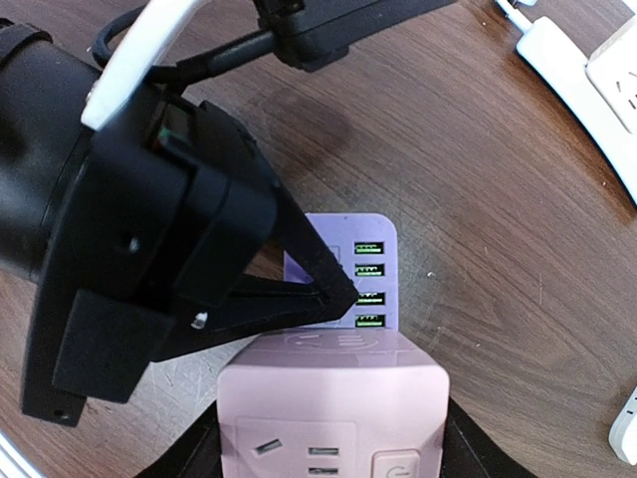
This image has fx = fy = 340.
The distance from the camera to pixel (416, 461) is 72 millimeters.
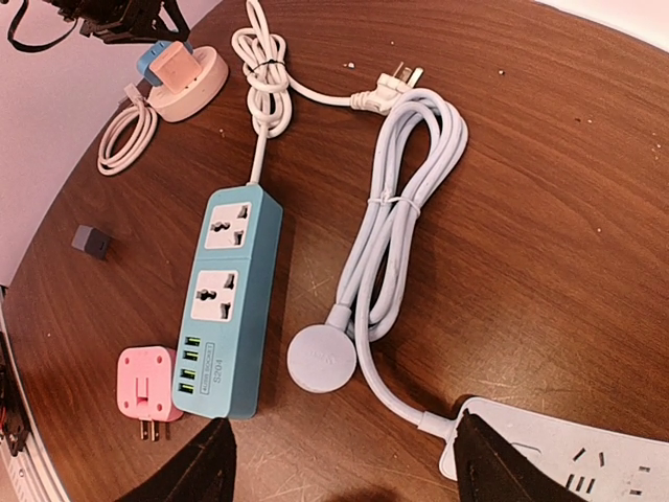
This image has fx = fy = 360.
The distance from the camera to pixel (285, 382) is 214 millimeters.
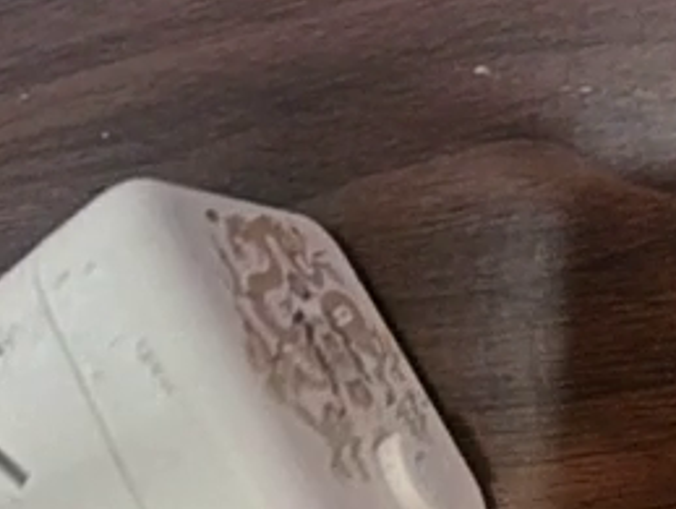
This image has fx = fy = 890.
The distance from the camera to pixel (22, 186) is 169 millimeters.
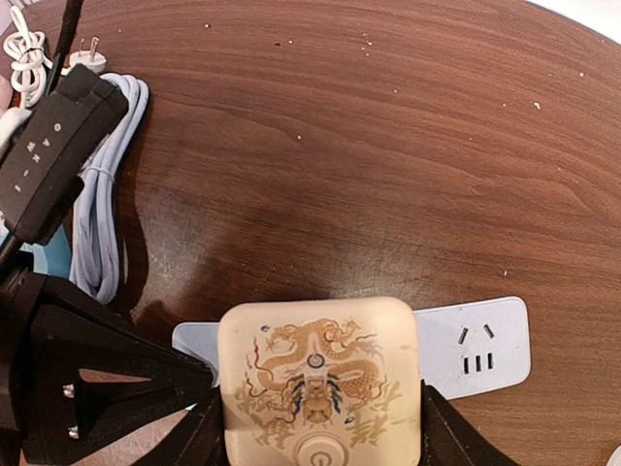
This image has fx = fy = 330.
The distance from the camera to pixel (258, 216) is 187 millimeters.
